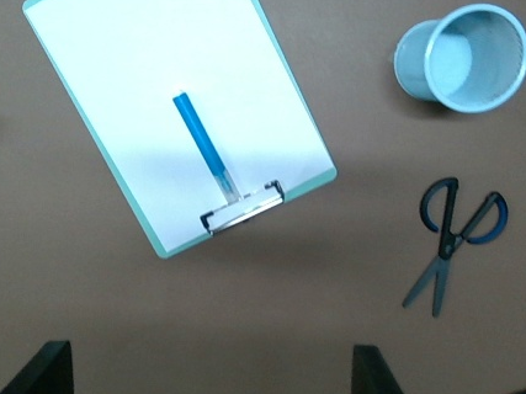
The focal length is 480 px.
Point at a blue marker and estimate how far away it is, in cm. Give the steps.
Position in the image: (184, 104)
Endpoints: (178, 95), (235, 201)
Apparent span = sqrt((235 - 178)**2 + (201 - 95)**2) = 120 px
Physical span ~ 12.9 cm
Distance = focal length * physical span / apparent span = 480 * 12.9 / 120 = 51.6 cm
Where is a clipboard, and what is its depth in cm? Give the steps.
Position in the image: (161, 21)
Endpoints: (90, 131), (275, 38)
Apparent span = sqrt((275 - 90)**2 + (131 - 38)**2) = 207 px
Physical span ~ 22.1 cm
Distance = focal length * physical span / apparent span = 480 * 22.1 / 207 = 51.2 cm
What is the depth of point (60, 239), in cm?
54.1
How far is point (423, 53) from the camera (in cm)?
41.0
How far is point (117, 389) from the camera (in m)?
0.579
